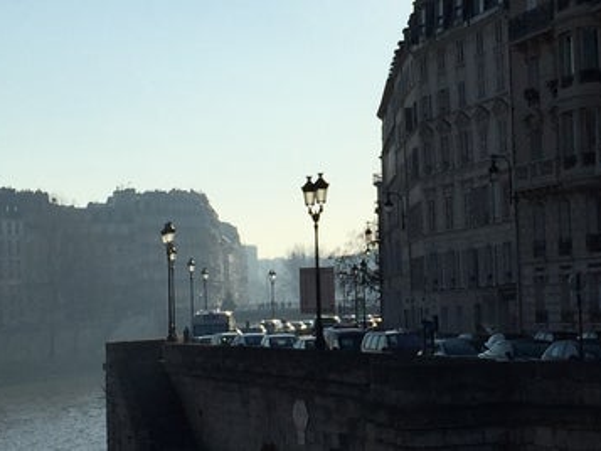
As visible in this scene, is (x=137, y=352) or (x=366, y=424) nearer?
(x=366, y=424)

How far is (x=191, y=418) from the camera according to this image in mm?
68621

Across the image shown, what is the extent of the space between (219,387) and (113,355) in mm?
16140

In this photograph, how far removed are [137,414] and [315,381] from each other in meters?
23.7

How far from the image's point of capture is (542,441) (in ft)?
112

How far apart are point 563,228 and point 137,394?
17.0m

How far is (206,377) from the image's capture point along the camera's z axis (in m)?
64.5

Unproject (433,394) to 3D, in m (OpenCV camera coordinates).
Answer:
(2.36, 3.01, 34.61)

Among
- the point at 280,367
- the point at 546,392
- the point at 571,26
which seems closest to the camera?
the point at 546,392

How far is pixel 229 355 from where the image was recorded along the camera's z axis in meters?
60.1

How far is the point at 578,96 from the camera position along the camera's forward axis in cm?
6938

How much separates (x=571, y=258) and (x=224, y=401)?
17.1m

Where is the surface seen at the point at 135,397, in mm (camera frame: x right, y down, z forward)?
(-6038, 6326, 71996)

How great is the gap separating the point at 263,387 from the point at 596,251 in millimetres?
19583

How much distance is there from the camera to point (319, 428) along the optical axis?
155 ft

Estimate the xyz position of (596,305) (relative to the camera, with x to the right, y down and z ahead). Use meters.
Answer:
(10.78, 2.91, 70.64)

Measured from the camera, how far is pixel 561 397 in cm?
3355

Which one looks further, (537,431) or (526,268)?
(526,268)

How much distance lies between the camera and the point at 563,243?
72.8 metres

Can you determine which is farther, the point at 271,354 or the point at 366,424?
the point at 271,354

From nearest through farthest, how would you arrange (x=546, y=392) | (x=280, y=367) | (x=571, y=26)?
1. (x=546, y=392)
2. (x=280, y=367)
3. (x=571, y=26)

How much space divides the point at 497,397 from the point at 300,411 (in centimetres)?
1524

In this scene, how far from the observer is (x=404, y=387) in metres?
34.7
